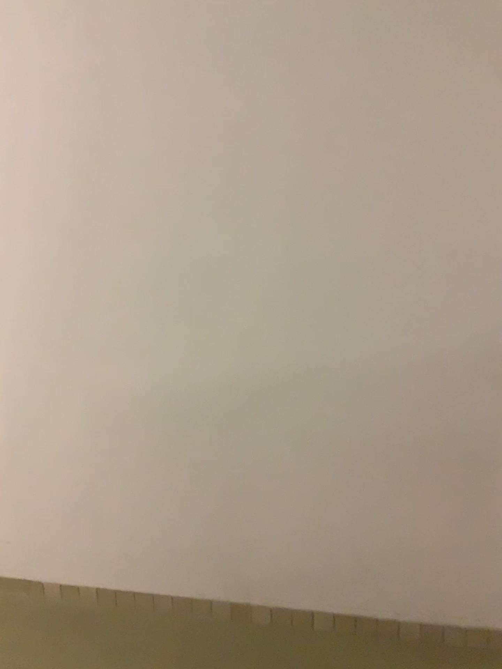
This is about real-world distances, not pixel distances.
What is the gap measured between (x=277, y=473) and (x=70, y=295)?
3.06 ft

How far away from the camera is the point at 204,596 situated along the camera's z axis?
2.07 meters

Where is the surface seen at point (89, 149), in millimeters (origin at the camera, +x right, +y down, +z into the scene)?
(-515, -570, 1788)

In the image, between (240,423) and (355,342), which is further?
(240,423)

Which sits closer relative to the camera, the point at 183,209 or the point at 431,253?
the point at 431,253

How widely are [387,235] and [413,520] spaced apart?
949mm

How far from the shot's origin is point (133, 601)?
6.93 ft

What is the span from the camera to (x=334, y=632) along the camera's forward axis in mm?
1964

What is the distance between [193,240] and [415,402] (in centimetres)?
87

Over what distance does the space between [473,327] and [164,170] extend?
106cm

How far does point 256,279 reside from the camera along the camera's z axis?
1.78m

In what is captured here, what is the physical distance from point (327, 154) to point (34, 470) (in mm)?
1541

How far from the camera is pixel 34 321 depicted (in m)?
1.96

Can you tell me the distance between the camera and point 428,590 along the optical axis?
6.22 feet

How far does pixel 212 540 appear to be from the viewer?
2014mm

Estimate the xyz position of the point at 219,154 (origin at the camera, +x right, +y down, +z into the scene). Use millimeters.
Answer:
(-93, -531, 1717)

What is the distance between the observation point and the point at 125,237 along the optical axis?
1831 millimetres

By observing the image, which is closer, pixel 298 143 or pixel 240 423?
pixel 298 143

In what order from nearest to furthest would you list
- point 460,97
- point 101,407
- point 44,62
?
point 460,97 → point 44,62 → point 101,407

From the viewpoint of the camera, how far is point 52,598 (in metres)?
2.14

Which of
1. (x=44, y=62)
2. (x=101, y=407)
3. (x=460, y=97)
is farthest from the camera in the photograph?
(x=101, y=407)

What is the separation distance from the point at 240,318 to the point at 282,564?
2.93 ft

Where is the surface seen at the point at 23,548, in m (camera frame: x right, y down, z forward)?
(-0.88, 0.87, 2.18)
